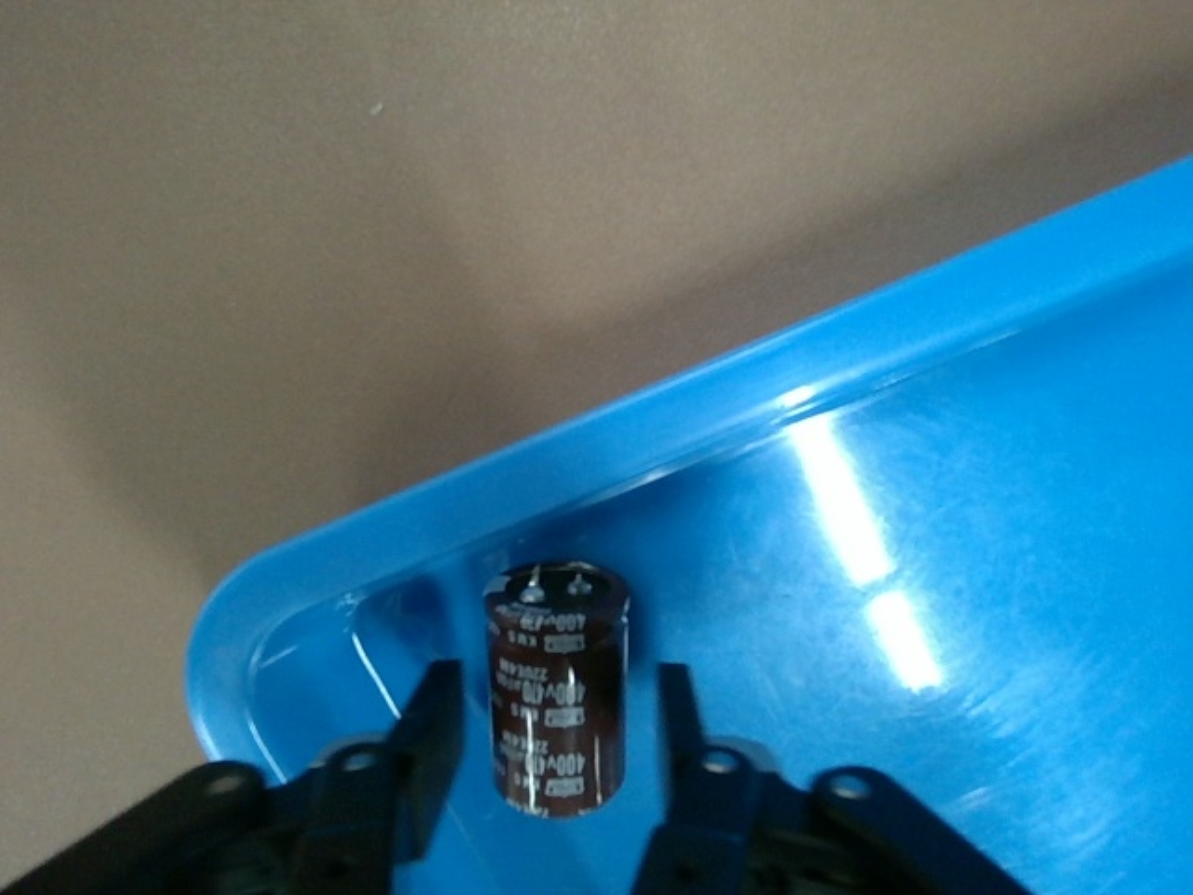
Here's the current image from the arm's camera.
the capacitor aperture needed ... 26 mm.
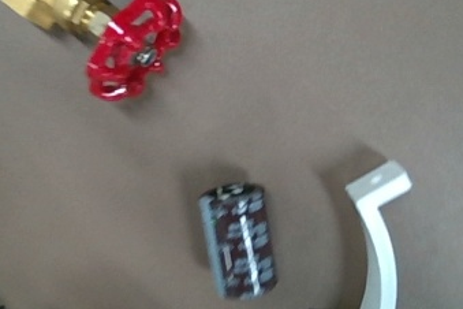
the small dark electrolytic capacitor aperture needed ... 30 mm.
